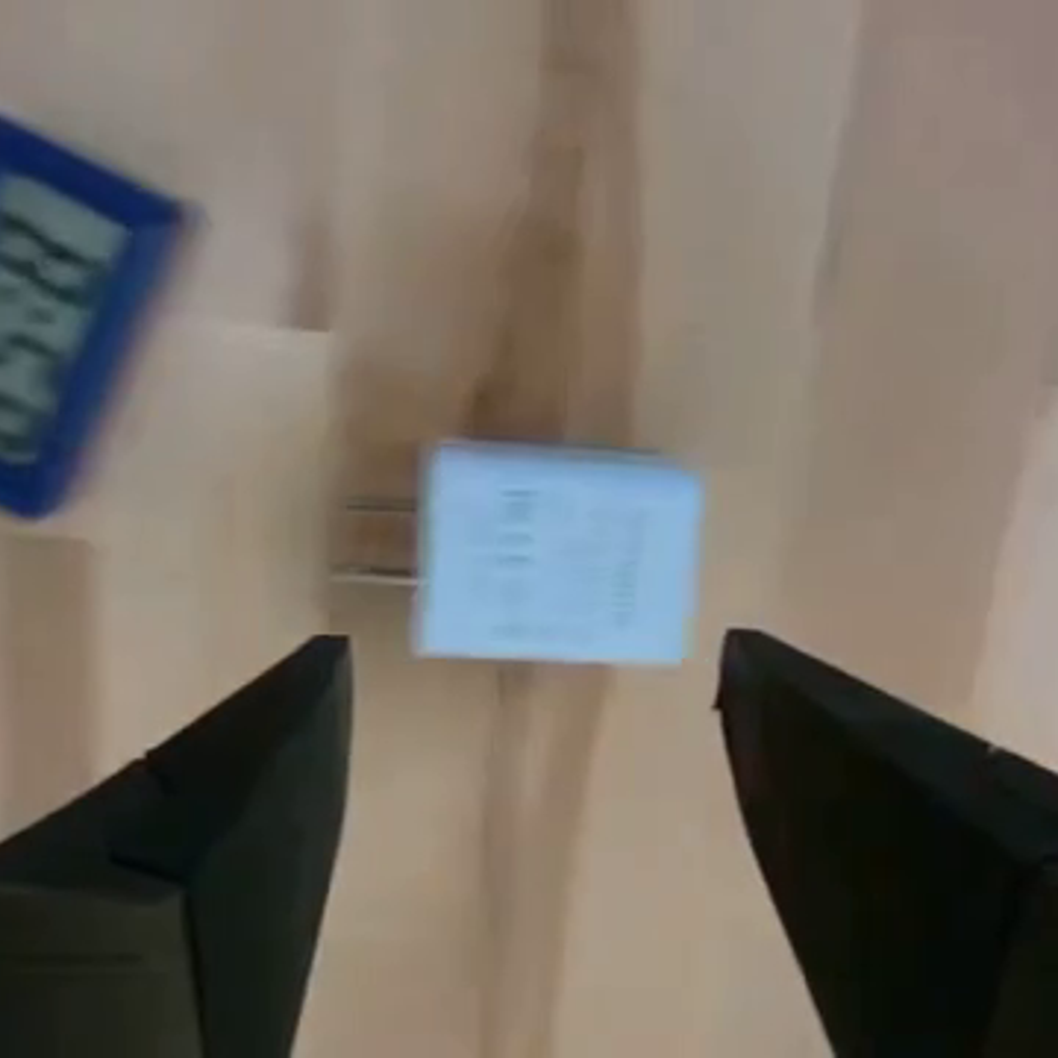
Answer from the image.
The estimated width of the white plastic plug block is 2.0 inches.
